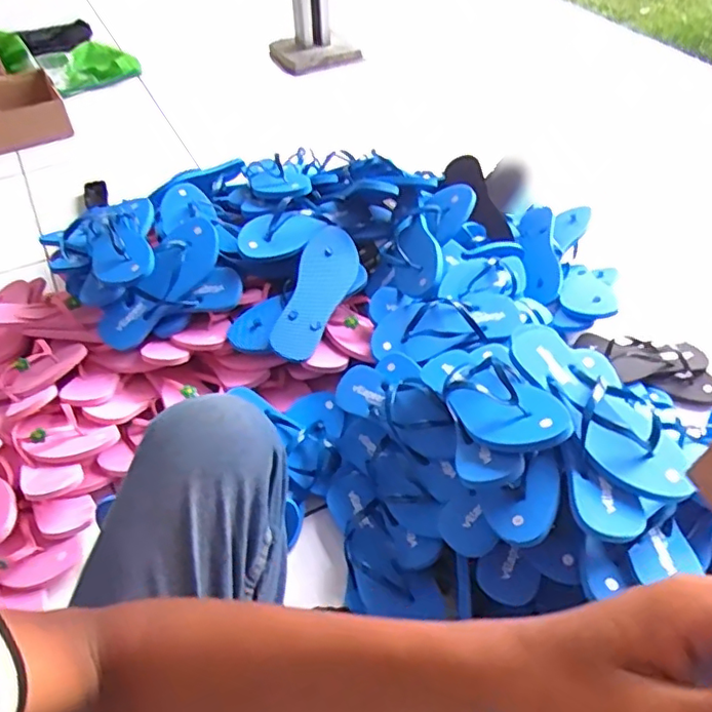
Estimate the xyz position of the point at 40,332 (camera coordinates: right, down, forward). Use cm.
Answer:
(-49.4, -3.6, 94.7)

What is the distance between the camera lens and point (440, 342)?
0.895m

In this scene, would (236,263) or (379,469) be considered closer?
(379,469)

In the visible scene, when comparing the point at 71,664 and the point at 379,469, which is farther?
the point at 379,469

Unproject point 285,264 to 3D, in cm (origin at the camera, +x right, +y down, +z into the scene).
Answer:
(-10.8, -14.1, 92.8)

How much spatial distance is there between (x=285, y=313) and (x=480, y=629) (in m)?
0.665

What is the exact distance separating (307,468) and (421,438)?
18.0 cm

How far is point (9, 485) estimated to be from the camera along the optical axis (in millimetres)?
780

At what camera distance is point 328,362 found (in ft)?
2.962

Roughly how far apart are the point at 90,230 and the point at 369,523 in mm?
615

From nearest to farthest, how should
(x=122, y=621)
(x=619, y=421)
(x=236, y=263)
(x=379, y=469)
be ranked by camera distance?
(x=122, y=621) < (x=619, y=421) < (x=379, y=469) < (x=236, y=263)

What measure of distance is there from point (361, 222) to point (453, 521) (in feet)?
1.742

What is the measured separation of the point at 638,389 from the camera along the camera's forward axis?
3.237 ft

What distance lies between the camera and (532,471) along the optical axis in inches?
26.24

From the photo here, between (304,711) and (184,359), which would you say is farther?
(184,359)

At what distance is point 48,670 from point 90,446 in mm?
558

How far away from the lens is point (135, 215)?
96.3 cm

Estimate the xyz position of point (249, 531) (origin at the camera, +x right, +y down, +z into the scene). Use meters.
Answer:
(-0.076, 0.125, 0.431)

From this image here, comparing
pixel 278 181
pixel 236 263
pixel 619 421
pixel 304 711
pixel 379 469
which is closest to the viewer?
pixel 304 711

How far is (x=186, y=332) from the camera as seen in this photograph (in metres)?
0.932

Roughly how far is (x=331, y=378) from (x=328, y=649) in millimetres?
658

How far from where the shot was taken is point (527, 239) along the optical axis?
119.2 cm

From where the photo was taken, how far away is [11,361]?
0.945 m
